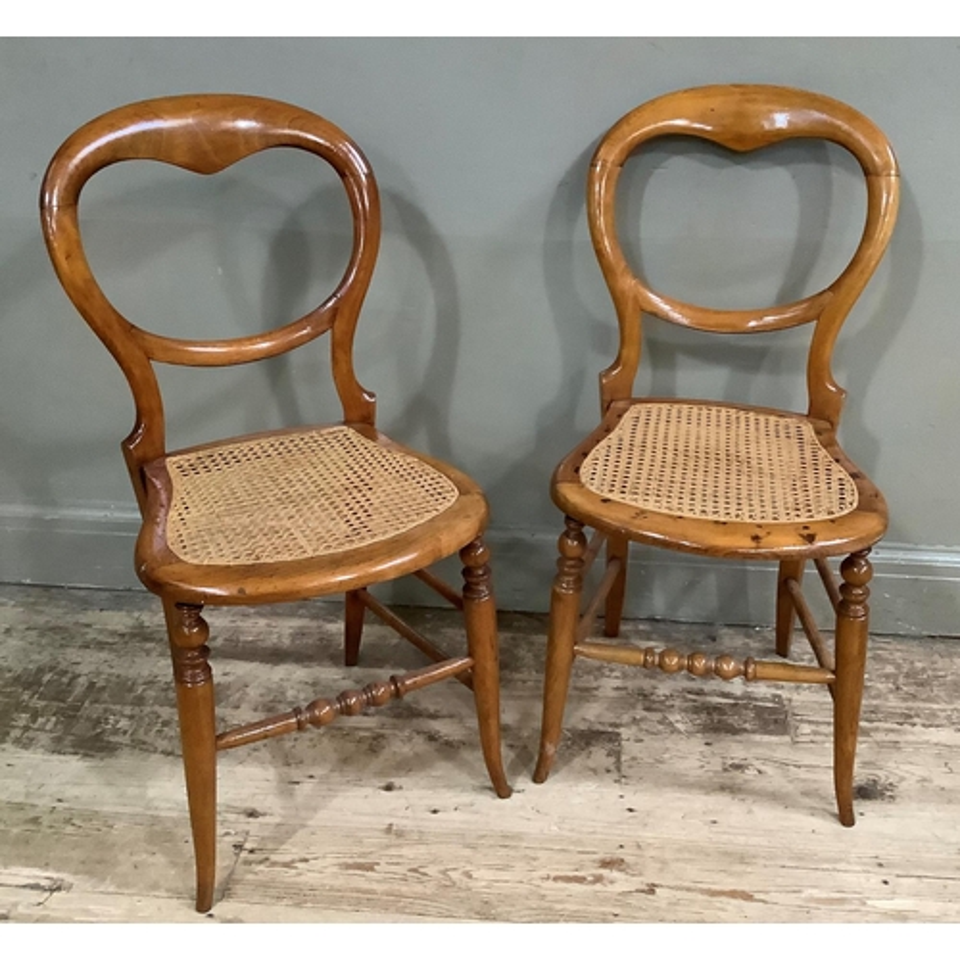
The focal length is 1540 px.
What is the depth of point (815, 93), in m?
2.07
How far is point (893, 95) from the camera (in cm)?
209.1
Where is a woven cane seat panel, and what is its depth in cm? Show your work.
Location: (298, 496)
Edges: (171, 507), (452, 484)
Size in pixels = sqrt((452 - 171)^2 + (507 - 484)^2) = 282 px
Physical size ≈ 35.3 cm
Distance from the camera = focal length * physical size / size in pixels = 1540 * 35.3 / 282 = 192.8 cm
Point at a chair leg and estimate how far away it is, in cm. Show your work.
Location: (194, 738)
Edges: (183, 603), (206, 911)
Size in pixels = sqrt((206 - 183)^2 + (911 - 603)^2) = 309 px
Physical size ≈ 36.9 cm
Distance from the camera = focal length * physical size / size in pixels = 1540 * 36.9 / 309 = 183.9 cm
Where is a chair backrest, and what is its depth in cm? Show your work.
Location: (206, 152)
Edges: (164, 98), (344, 417)
Size in pixels = sqrt((344 - 164)^2 + (417 - 98)^2) = 366 px
Physical size ≈ 47.6 cm
Distance from the camera = focal length * physical size / size in pixels = 1540 * 47.6 / 366 = 200.3 cm
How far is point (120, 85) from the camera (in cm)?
218.4
